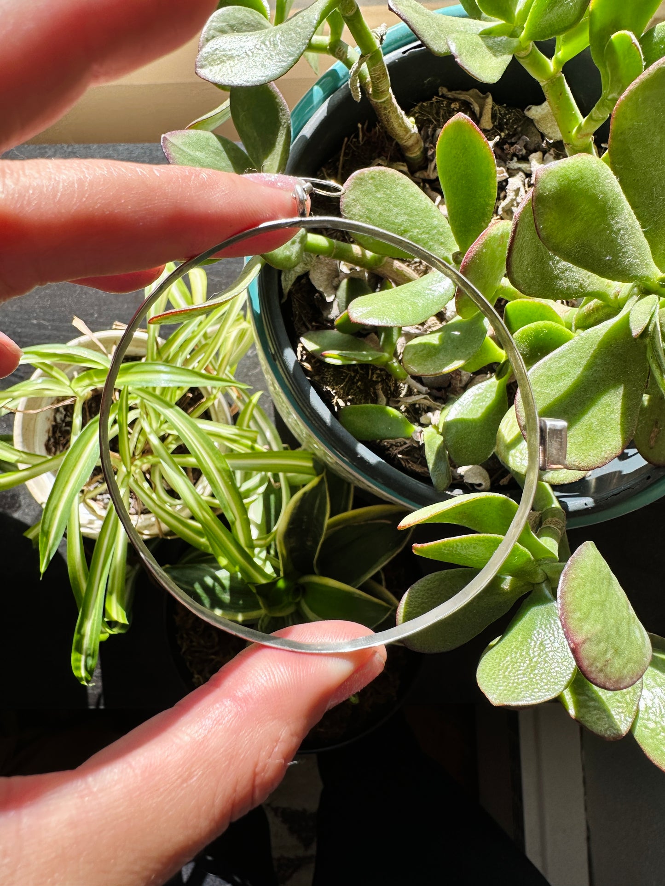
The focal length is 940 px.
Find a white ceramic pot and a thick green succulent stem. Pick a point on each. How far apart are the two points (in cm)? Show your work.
White ceramic pot: pixel (42, 429), depth ≈ 38.5 cm
Thick green succulent stem: pixel (558, 99), depth ≈ 27.5 cm
Gap across the image ≈ 20.8 cm
Depth gap = 38.5 - 27.5 = 11.0 cm
Total distance = √(gap across the image² + depth gap²) = √(20.8² + 11.0²) = 23.5 cm
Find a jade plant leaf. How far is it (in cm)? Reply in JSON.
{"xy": [593, 391], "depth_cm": 24.8}
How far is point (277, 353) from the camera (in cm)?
29.3
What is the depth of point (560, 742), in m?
0.442
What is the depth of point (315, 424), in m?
0.292
